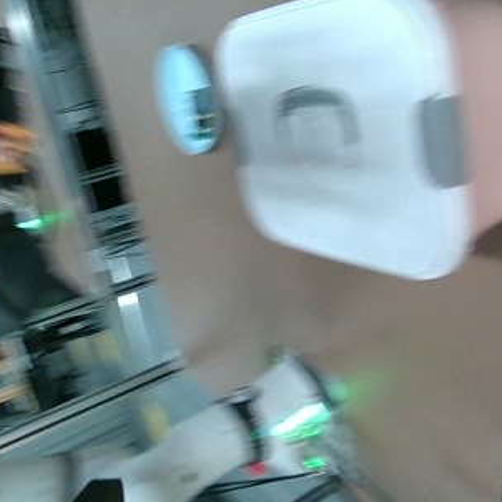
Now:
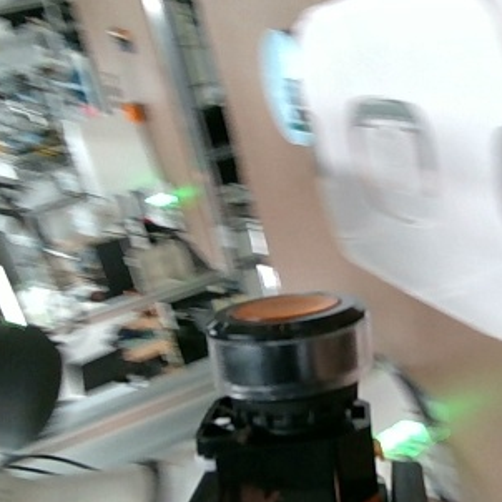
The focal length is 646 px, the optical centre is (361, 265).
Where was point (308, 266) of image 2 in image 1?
[201, 274]
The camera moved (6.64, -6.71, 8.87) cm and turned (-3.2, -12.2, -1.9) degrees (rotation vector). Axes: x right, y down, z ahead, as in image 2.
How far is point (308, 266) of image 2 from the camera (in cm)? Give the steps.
Match in image 1: (201, 274)
Lens distortion: small
Without the rotation = (201, 274) rotated by (3.2, 12.2, 1.9) degrees = (342, 235)
Disparity in x = 342 − 308 = 34 px
Pixels from centre = 342 − 361 = -19 px
Depth = (focal length × move right − pixels from centre × move ahead) ÷ disparity = (646 × 6.64 − (-19) × 8.87) ÷ 34 = (4289.44 − (-168.53)) ÷ 34 = 4457.97 ÷ 34 = 131.1 cm
